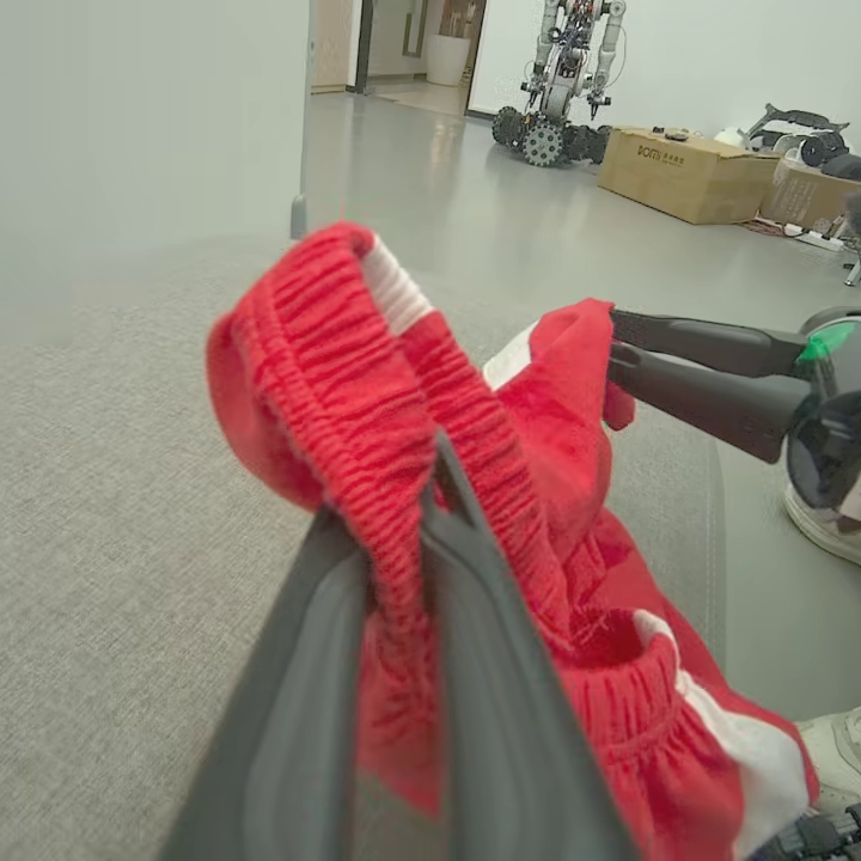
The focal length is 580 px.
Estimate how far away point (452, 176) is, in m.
2.480
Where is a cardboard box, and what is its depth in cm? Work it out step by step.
Position in the image: (695, 177)
Edges: (605, 156), (764, 197)
Apparent size = √((764 − 605)² + (197 − 156)²) = 164 px
Actual size ≈ 64.4 cm
Distance from the camera = focal length × actual size ÷ apparent size = 580 × 64.4 ÷ 164 = 227.8 cm
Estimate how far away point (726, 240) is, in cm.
215.9
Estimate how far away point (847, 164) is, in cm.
225.5
